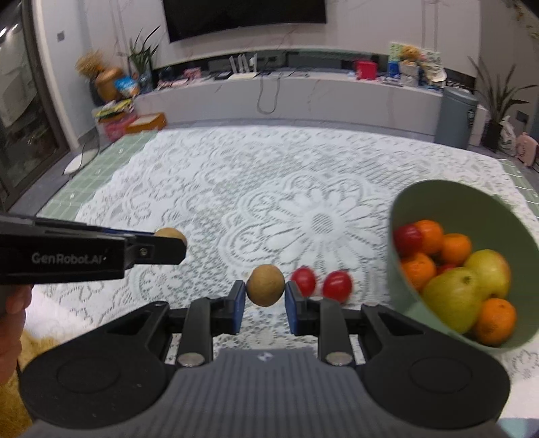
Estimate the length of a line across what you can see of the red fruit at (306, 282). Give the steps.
True span: about 2.7 cm
Edge pixels: (296, 269), (313, 291)
Apparent span = sqrt((313 - 296)^2 + (291 - 269)^2) = 28 px
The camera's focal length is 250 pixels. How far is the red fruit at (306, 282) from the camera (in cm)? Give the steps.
Depth = focal length * true span / apparent span = 250 * 2.7 / 28 = 24.1 cm
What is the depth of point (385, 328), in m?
0.069
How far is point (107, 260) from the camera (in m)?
0.090
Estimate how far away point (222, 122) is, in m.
1.754
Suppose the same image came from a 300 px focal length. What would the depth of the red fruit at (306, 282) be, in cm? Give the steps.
Depth = focal length * true span / apparent span = 300 * 2.7 / 28 = 28.9 cm
